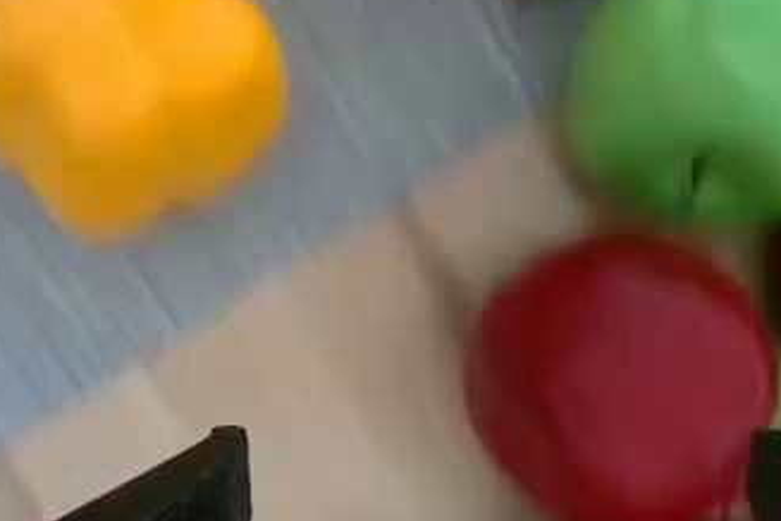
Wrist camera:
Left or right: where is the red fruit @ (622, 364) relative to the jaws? Right, judging by the image.
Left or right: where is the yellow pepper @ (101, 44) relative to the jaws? Left, judging by the image.
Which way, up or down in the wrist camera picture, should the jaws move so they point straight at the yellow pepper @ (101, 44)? It's up.
